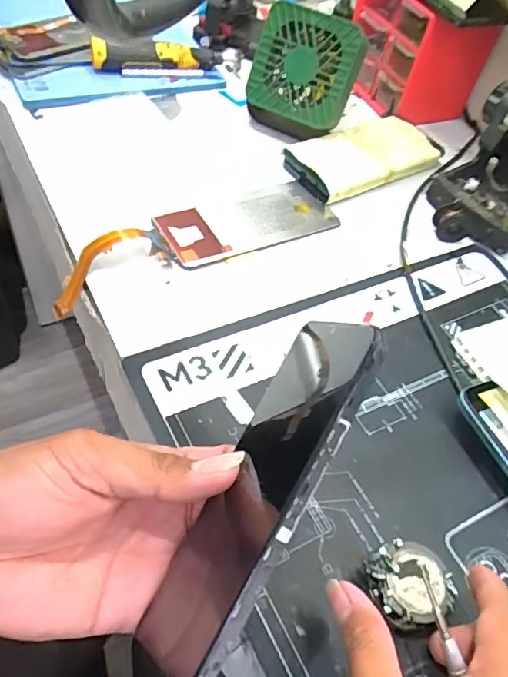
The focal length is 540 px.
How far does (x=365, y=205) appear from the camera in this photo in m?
0.512

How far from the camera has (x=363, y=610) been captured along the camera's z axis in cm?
25.1

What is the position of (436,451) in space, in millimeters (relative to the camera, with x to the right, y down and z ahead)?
(120, 74, 360)

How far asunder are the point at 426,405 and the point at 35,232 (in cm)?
100.8

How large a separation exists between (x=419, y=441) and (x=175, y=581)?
0.628ft

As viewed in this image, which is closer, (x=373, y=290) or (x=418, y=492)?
(x=418, y=492)

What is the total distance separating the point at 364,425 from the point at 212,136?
386mm

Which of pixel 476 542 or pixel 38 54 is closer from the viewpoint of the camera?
pixel 476 542

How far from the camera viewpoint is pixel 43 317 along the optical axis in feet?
4.326

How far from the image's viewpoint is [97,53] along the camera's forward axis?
543 millimetres

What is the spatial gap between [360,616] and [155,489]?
0.375 ft

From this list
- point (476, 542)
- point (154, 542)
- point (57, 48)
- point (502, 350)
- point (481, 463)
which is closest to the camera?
point (154, 542)

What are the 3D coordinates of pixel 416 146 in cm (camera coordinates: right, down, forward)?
(16.5, -19.6, 55.2)

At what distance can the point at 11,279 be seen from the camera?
132.7 cm

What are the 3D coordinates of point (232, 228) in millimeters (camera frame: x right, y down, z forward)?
(-18, -93, 461)

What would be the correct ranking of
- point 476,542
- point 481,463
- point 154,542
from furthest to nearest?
point 481,463 → point 476,542 → point 154,542

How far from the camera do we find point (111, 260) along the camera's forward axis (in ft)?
1.370

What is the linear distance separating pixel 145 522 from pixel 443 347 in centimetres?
26.5

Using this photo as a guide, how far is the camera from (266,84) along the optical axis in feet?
1.713

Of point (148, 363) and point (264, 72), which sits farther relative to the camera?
point (264, 72)

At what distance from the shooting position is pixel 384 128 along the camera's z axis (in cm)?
56.0

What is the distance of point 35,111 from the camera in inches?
20.51

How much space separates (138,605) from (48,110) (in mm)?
470
